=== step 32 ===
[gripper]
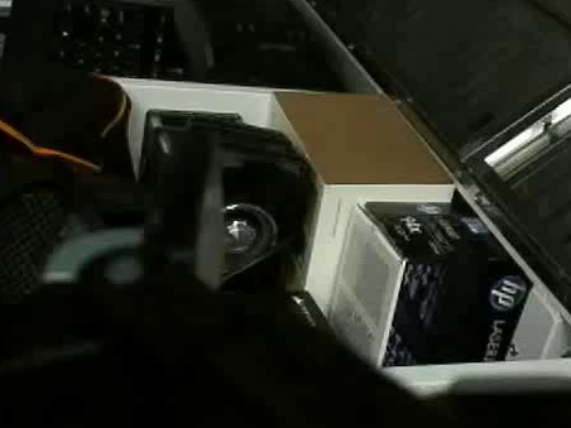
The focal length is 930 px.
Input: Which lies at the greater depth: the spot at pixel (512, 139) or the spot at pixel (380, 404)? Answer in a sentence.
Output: The spot at pixel (512, 139) is the more distant one.
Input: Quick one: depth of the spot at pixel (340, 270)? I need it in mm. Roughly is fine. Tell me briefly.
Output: Somewhere near 958mm.
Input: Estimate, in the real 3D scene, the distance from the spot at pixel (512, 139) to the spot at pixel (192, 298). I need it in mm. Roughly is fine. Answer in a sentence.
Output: That's roughly 847mm.
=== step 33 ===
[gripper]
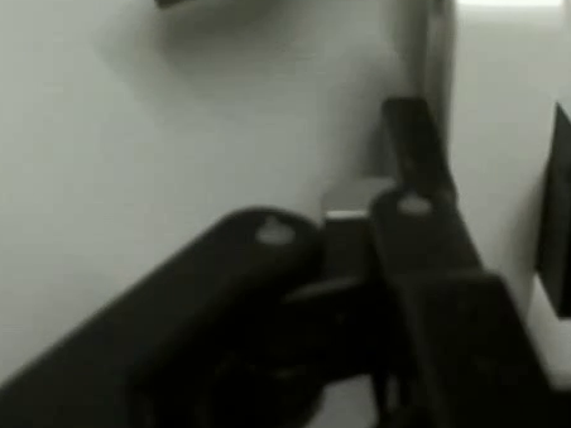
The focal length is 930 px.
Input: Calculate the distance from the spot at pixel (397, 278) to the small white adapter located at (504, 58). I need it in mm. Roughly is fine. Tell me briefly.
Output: Approximately 55mm.
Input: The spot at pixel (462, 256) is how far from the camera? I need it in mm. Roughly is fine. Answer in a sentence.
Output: The camera is 114mm from the spot at pixel (462, 256).
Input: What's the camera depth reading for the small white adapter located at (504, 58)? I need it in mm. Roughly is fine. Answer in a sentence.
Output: The camera is 143mm from the small white adapter located at (504, 58).
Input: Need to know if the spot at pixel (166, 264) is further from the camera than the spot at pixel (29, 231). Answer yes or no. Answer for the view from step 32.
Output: No
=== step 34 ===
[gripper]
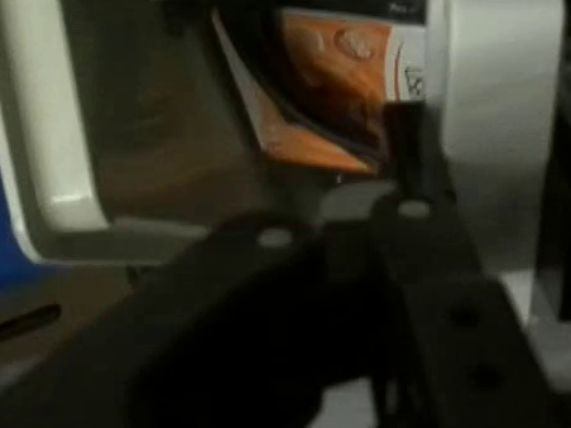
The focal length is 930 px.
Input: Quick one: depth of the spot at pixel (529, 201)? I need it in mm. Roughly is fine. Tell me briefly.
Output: Roughly 154mm.
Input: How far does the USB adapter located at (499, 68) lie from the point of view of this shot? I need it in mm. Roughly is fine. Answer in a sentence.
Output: I'd estimate 145mm.
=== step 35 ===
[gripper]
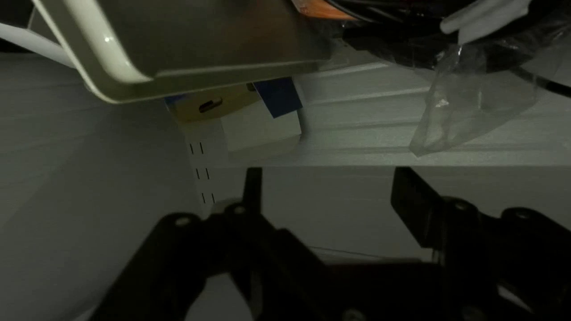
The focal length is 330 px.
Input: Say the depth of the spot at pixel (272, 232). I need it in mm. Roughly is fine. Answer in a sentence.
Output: The spot at pixel (272, 232) sits about 98mm away.
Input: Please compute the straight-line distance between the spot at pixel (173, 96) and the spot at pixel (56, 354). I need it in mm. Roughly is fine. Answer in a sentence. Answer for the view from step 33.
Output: My estimate is 79mm.
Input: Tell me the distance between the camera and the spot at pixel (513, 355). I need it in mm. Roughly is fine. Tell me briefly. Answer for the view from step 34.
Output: About 91mm from the camera.
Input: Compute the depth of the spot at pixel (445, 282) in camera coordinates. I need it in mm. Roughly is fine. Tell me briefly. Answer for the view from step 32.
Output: Maybe 862mm.
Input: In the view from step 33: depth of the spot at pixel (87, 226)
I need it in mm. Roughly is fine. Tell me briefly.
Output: 178mm, roughly.
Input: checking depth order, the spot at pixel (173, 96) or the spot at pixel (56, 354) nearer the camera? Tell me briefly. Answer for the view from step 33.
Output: The spot at pixel (56, 354), I think.
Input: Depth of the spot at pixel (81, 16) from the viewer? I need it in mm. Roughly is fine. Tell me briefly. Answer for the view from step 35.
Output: Somewhere near 128mm.
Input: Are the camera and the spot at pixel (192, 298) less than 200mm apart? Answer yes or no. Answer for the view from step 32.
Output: Yes
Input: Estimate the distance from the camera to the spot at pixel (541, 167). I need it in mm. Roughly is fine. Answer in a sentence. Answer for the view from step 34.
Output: It's about 149mm away.
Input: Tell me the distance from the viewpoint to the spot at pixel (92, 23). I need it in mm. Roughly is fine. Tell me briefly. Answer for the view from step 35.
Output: Roughly 129mm from the viewpoint.
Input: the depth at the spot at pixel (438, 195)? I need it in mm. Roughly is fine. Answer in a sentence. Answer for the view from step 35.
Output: Its depth is about 140mm.
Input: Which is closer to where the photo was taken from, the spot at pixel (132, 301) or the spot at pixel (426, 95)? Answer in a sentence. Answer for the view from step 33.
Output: That would be the spot at pixel (132, 301).
